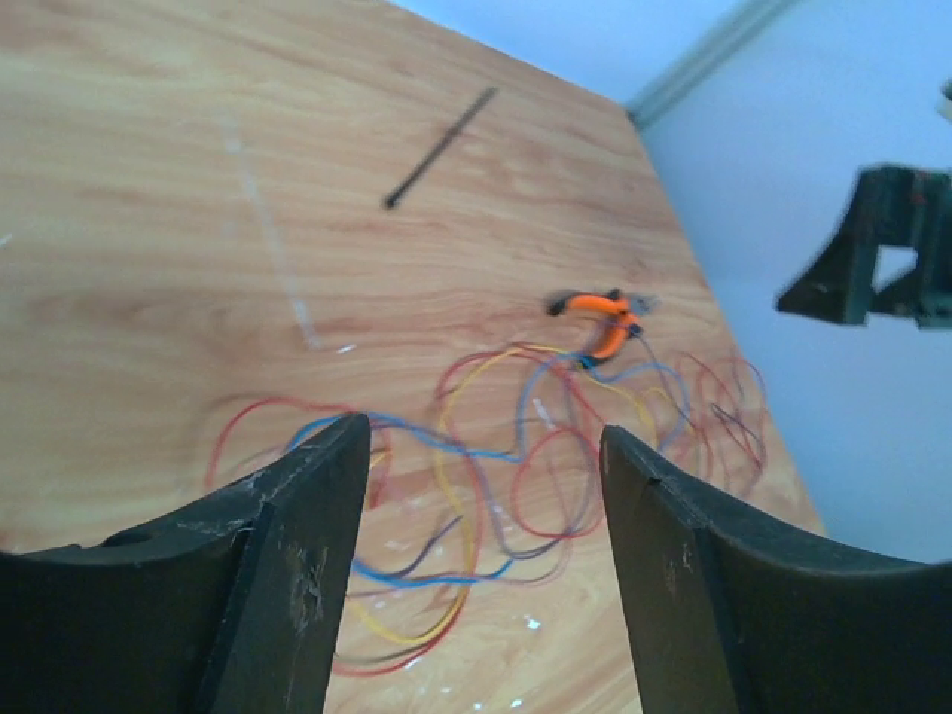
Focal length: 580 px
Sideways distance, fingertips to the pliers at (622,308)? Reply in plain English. Relative to the jaws, the side-to-side position of the pliers at (622,308) is 11.8 centimetres right.
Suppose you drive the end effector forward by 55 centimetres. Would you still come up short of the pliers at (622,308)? no
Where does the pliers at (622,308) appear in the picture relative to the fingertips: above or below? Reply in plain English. In the picture, the pliers at (622,308) is above the fingertips.
